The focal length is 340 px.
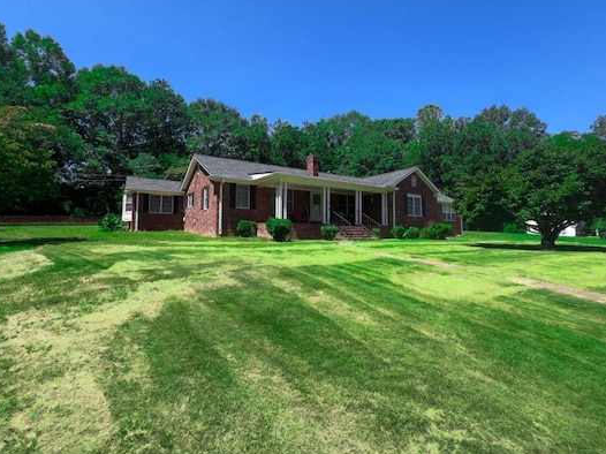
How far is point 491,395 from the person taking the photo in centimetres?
333

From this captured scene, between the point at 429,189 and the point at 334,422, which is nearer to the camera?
the point at 334,422

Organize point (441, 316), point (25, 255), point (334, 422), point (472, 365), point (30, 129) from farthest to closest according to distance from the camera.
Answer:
point (30, 129) > point (25, 255) > point (441, 316) > point (472, 365) > point (334, 422)

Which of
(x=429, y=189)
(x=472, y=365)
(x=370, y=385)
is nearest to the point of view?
(x=370, y=385)

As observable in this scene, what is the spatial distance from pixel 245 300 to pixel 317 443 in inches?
127

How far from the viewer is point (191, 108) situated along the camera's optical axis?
151 ft

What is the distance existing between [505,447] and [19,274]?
26.9 feet

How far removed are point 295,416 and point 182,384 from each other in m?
1.06

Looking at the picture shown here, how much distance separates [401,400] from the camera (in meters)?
3.10

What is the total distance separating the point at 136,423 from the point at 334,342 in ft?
7.52

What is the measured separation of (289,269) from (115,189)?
35.6 meters

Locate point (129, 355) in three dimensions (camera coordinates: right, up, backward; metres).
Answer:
(-1.80, -1.32, -3.50)

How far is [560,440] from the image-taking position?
2809 mm

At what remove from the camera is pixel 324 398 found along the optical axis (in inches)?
120

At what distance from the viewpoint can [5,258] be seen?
8.40 m

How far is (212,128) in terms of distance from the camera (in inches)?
1684

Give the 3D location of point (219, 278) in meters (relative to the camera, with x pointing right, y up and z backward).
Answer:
(-1.70, -1.03, -6.88)

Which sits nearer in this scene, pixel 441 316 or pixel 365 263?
pixel 441 316

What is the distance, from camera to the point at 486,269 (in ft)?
31.7

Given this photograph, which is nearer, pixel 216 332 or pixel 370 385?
pixel 370 385

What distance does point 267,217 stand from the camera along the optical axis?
20028 millimetres

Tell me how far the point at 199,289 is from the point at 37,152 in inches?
515

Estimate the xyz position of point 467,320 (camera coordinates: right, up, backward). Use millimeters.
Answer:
(2391, -1366, -5262)
